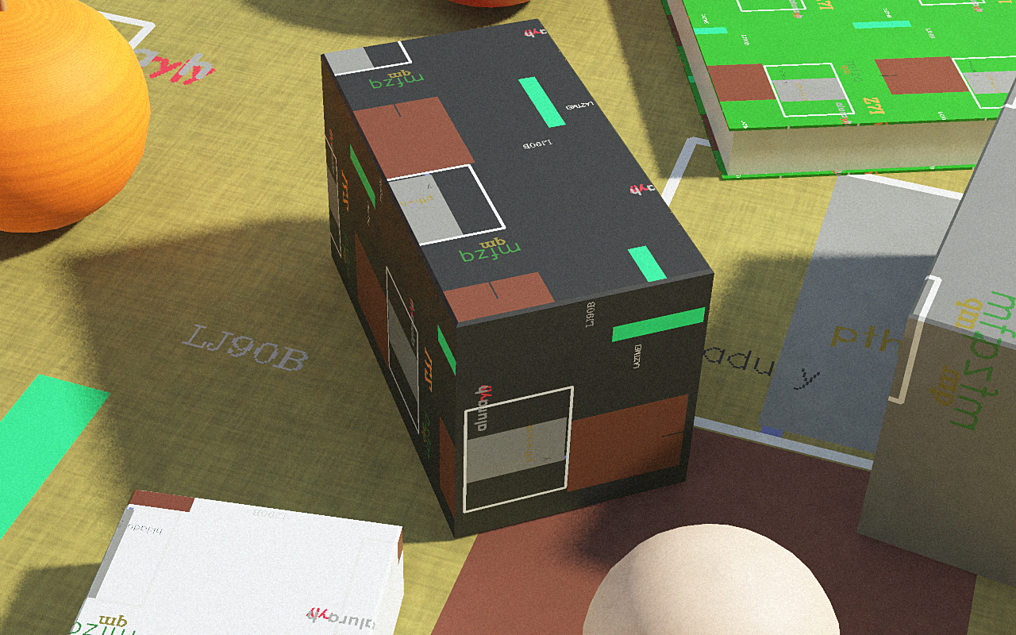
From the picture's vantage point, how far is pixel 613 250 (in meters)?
0.404

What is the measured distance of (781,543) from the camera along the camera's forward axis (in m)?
0.433

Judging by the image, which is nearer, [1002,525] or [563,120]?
[1002,525]

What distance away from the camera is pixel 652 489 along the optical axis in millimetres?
444

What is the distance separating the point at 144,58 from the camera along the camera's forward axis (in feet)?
1.956

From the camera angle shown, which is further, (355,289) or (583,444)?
(355,289)

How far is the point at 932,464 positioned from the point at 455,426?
0.381ft

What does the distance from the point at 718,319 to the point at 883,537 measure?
0.093 meters

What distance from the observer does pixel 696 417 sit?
0.466 m

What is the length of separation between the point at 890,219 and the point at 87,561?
270 mm

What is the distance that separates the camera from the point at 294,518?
0.400m

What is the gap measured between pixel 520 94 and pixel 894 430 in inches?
5.24

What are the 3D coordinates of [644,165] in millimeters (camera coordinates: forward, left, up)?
(555, -45, 50)

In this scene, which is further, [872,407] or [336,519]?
[872,407]

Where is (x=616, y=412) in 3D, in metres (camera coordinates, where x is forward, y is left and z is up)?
(0.420, -0.027, -0.024)

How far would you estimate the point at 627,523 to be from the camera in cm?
43.6

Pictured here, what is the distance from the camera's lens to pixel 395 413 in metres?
0.465

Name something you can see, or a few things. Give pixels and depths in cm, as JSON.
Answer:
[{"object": "box", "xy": [512, 274], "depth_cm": 39.7}]
